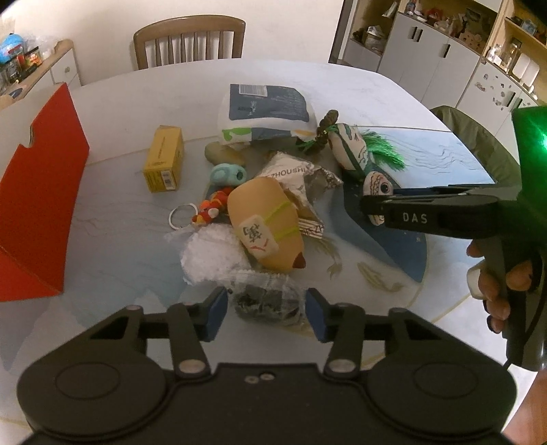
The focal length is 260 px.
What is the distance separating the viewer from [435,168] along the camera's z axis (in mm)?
325

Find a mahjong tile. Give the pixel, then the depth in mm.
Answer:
(258, 236), 171 mm

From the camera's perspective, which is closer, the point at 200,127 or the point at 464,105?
the point at 200,127

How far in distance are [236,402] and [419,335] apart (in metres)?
0.066

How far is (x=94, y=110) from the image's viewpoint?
0.312m

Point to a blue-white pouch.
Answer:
(267, 111)

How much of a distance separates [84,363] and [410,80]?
2.530 m

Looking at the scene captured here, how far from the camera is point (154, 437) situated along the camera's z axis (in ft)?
0.114

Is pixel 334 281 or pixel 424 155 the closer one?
pixel 334 281

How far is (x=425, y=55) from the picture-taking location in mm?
1429

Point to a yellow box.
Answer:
(164, 163)

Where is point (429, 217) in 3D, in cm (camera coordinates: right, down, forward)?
(9.5, -0.9, 12.9)

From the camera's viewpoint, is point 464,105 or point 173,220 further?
point 464,105

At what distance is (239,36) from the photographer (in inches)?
30.21

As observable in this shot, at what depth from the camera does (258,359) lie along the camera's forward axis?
0.167m

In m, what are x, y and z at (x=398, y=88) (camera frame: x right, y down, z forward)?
(0.322, -0.358, 0.497)

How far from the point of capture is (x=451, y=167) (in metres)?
0.339

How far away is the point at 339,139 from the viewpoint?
24.7cm

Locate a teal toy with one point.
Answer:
[227,173]

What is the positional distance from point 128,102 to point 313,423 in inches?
17.60

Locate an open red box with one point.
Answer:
[38,202]

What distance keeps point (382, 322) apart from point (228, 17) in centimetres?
106.7
